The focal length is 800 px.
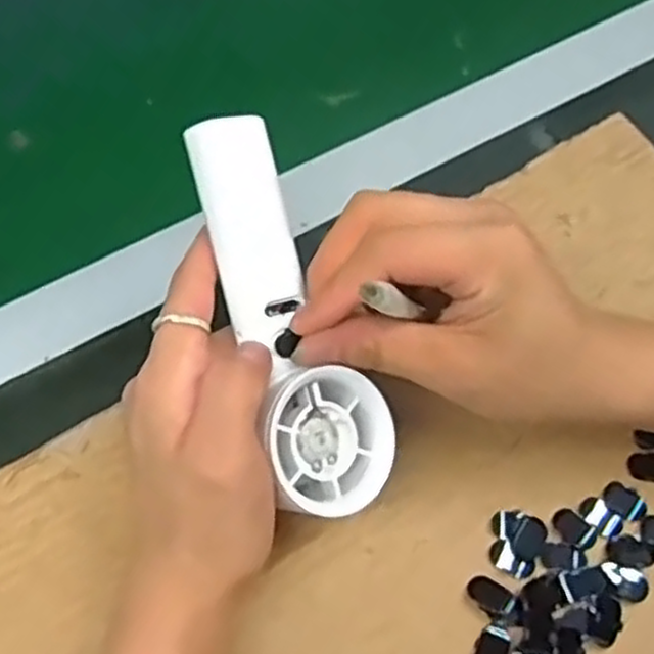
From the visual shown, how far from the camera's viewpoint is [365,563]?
1.130ft

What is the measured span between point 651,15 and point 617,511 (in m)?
0.299

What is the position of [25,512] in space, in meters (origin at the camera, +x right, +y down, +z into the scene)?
(-0.131, 0.080, 0.342)

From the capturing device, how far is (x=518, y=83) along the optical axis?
0.459m

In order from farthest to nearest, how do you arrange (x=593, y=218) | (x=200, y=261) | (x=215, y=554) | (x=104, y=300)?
(x=593, y=218) > (x=104, y=300) > (x=200, y=261) > (x=215, y=554)

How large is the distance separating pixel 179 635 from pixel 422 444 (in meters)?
0.142

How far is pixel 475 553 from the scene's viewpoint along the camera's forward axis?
34.9cm

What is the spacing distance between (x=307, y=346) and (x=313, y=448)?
41 mm

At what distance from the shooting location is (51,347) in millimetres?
374

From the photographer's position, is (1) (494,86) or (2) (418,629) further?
(1) (494,86)

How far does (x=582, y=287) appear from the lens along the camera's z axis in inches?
16.01

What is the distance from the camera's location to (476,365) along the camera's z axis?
0.297 metres

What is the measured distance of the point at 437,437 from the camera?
0.372m

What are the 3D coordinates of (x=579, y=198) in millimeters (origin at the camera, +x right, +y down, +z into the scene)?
(133, -68, 425)

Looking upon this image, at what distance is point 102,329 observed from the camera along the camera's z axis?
379 mm

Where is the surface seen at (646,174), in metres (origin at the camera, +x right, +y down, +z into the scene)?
(0.172, -0.082, 0.436)

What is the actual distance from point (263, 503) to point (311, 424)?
0.154 feet

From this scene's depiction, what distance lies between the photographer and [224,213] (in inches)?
12.50

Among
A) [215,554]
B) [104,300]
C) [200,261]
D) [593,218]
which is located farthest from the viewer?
[593,218]

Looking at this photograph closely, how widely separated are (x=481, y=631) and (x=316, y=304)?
0.157 m

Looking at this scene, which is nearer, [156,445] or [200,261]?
[156,445]

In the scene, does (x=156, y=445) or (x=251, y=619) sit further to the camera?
(x=251, y=619)

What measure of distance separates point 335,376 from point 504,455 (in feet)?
0.339
